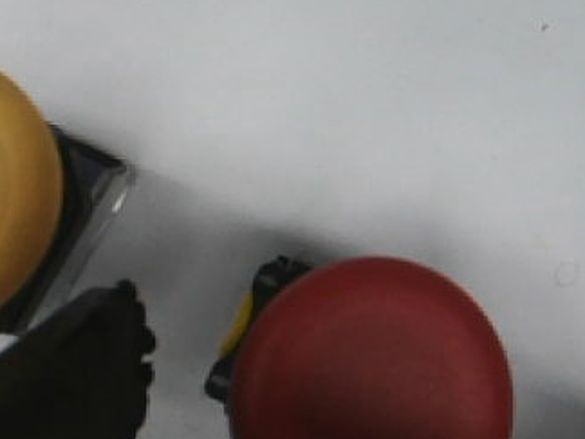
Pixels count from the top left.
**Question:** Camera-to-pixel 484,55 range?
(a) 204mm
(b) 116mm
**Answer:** a

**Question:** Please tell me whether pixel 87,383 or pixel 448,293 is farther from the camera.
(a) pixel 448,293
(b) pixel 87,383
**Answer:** a

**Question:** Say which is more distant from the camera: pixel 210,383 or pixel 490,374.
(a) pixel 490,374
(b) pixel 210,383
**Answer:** b

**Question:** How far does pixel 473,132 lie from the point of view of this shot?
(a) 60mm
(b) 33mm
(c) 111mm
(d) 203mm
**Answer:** d

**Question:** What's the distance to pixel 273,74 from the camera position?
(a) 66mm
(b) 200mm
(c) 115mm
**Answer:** b

